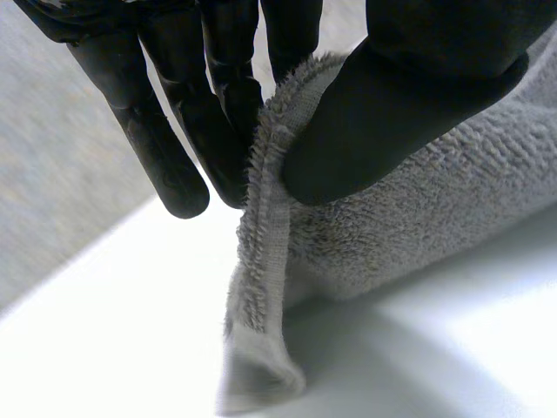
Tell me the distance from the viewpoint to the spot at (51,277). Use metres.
0.601 metres

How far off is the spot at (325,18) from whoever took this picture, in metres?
0.779 metres

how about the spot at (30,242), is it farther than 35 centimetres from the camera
yes

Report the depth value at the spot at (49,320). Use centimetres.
43.5 centimetres

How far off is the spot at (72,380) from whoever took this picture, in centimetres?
28.8 centimetres

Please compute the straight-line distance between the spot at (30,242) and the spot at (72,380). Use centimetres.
39.8 centimetres

